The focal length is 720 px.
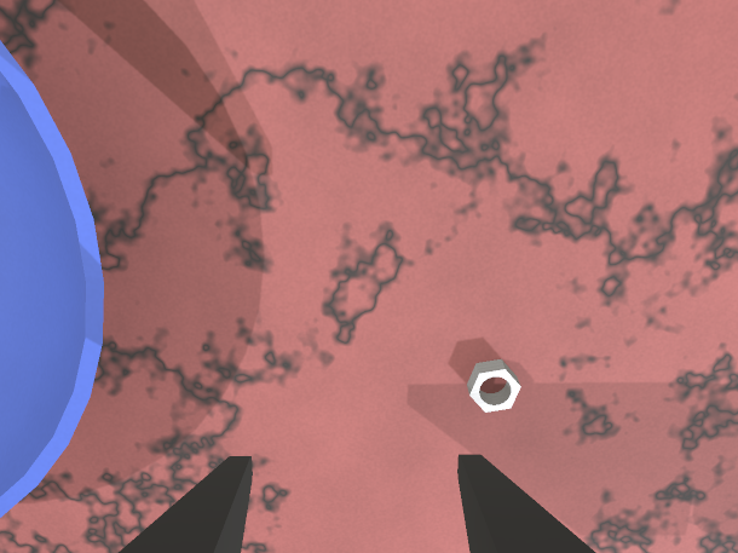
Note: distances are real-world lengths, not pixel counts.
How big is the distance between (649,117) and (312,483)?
0.354 ft

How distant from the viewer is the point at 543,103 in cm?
13.9

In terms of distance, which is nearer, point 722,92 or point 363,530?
point 722,92

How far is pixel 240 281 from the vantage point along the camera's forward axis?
15.2 centimetres

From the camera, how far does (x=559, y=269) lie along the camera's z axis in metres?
0.151

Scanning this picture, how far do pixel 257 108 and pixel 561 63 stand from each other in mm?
59

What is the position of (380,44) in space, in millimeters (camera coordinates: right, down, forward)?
(2, -44, 135)

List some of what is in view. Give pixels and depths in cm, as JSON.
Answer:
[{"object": "nut", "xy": [499, 397], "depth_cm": 15.8}]

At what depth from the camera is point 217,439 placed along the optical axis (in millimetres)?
165

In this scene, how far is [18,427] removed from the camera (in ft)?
0.464

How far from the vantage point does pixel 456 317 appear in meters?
0.154

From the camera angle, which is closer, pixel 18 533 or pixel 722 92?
pixel 722 92

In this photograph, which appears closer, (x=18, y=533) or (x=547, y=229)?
(x=547, y=229)

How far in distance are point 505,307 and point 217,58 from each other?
0.077 m

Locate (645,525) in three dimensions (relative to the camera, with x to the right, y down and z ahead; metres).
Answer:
(0.066, 0.059, 0.172)

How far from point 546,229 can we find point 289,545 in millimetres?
97

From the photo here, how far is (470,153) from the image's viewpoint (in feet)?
0.467

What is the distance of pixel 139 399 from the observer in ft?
0.529
